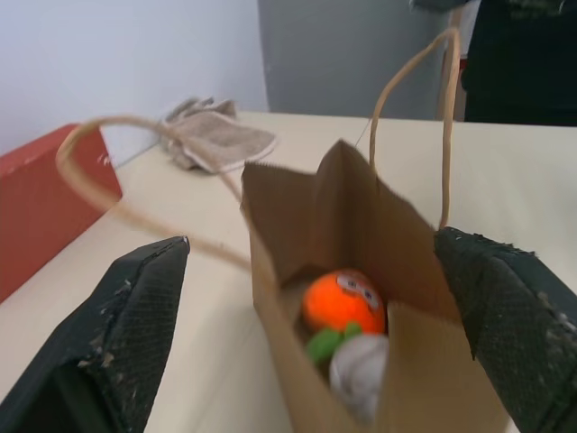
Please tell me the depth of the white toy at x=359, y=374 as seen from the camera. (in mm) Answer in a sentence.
The range from the camera to the white toy at x=359, y=374 is 220 millimetres.
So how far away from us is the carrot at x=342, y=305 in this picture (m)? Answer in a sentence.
The carrot at x=342, y=305 appears at a camera distance of 0.278 metres.
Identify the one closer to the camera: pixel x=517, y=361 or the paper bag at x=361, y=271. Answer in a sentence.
When pixel x=517, y=361 and the paper bag at x=361, y=271 are compared by distance to the camera, the closer is pixel x=517, y=361.
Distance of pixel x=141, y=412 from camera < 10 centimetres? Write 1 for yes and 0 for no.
1
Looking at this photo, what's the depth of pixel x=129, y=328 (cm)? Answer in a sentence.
The range from the camera to pixel x=129, y=328 is 6.4 centimetres.
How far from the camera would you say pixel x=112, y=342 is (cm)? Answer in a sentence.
The camera is separated from pixel x=112, y=342 by 5.9 centimetres.
